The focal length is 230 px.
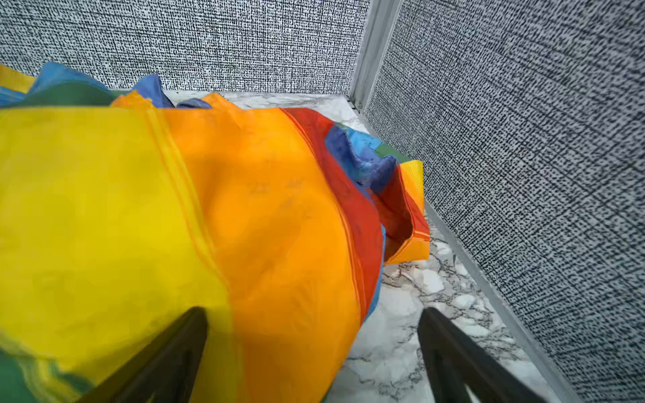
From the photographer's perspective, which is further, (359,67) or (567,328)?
(359,67)

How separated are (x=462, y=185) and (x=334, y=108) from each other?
232 millimetres

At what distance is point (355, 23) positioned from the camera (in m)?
0.406

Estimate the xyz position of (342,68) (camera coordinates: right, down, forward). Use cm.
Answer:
(5.8, -23.6, 45.2)

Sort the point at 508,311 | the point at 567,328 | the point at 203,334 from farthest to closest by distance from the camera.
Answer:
the point at 508,311 > the point at 567,328 > the point at 203,334

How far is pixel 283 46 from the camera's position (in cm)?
39.9

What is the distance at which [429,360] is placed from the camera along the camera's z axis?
0.091m

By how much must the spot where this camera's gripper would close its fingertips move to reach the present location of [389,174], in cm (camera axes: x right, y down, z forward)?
(6.7, -6.6, 10.1)

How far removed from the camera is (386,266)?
214 millimetres

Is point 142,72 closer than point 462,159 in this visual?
No

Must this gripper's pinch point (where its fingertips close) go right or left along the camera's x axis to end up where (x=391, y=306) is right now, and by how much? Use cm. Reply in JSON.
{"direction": "right", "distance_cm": 6.7}

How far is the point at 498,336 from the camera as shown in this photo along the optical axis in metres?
0.188

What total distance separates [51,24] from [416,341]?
1.832ft

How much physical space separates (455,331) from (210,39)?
0.455 m

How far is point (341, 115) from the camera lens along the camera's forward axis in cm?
38.7

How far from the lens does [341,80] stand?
0.467 m

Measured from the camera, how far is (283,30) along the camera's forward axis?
15.11 inches

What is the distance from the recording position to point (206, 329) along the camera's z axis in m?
0.090

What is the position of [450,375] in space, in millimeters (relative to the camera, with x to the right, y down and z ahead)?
(48, 59, 79)

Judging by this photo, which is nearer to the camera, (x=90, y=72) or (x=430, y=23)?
(x=430, y=23)

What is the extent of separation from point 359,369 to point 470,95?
0.999 feet

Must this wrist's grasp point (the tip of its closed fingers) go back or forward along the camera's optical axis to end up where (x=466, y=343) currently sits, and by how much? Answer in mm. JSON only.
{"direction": "back", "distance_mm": 22}

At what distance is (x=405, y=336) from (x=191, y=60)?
18.14 inches

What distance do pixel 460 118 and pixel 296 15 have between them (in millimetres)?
299

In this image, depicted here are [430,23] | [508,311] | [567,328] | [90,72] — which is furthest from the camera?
[90,72]

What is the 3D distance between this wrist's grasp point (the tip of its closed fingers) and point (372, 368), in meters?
0.103

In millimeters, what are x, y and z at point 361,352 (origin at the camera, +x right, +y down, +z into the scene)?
(35, 109, 165)
